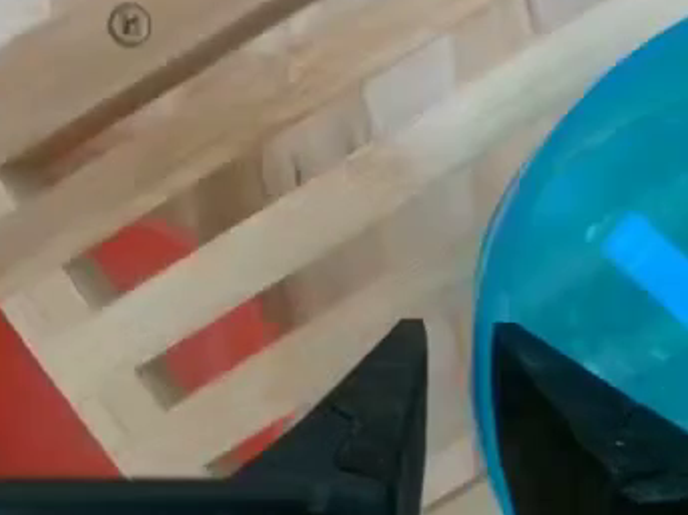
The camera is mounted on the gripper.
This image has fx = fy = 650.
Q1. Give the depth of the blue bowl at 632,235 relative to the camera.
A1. 12.2 cm.

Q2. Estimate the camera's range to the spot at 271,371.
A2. 14.4 cm.

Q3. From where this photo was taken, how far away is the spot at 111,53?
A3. 13.2 cm.

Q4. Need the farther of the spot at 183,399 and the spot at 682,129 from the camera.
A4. The spot at 183,399.

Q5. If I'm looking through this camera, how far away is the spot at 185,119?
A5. 13.6 cm.

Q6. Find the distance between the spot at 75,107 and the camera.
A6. 13.3 cm.

